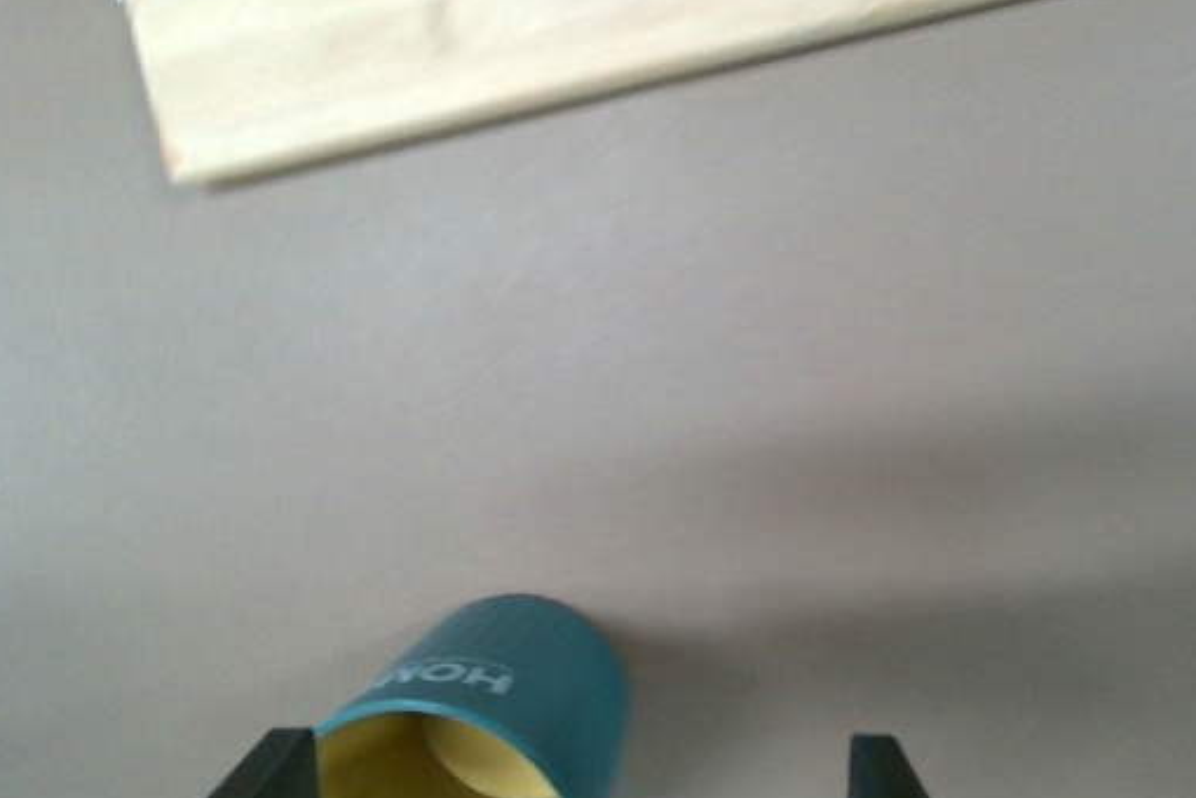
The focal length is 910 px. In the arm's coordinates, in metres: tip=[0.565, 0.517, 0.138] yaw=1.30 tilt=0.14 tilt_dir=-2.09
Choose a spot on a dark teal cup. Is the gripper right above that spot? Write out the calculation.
Dark teal cup: pixel (467, 773)
Where the gripper would land: (672, 568)
Offset right in the image: about -0.069 m
Offset up in the image: about -0.069 m
Image right, in the arm's axes = (cos(yaw), sin(yaw)) = (cos(1.30), sin(1.30)) = (0.267, 0.964)
Image up, in the arm's axes = (-sin(yaw), cos(yaw)) = (-0.964, 0.267)
Move = offset right * image right + offset up * image up = -0.069 * (0.267, 0.964) + (-0.069) * (-0.964, 0.267) = (0.048, -0.085) m
Goal = tip + move = (0.565, 0.517) + (0.048, -0.085) = (0.613, 0.432) m
Distance to move = sqrt(0.048^2 + (-0.085)^2) = 0.098 m
Lined up (within 0.02 m)? 0.098 >= 0.02, so no
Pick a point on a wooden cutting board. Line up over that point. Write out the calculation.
Wooden cutting board: pixel (331, 8)
Where the gripper would land: (672, 568)
Offset right in the image: about -0.104 m
Offset up in the image: about 0.181 m
Image right, in the arm's axes = (cos(yaw), sin(yaw)) = (cos(1.30), sin(1.30)) = (0.267, 0.964)
Image up, in the arm's axes = (-sin(yaw), cos(yaw)) = (-0.964, 0.267)
Move = offset right * image right + offset up * image up = -0.104 * (0.267, 0.964) + 0.181 * (-0.964, 0.267) = (-0.202, -0.052) m
Goal = tip + move = (0.565, 0.517) + (-0.202, -0.052) = (0.363, 0.465) m
Distance to move = sqrt((-0.202)^2 + (-0.052)^2) = 0.209 m
Lined up to begin with (within 0.02 m)? 0.209 >= 0.02, so no
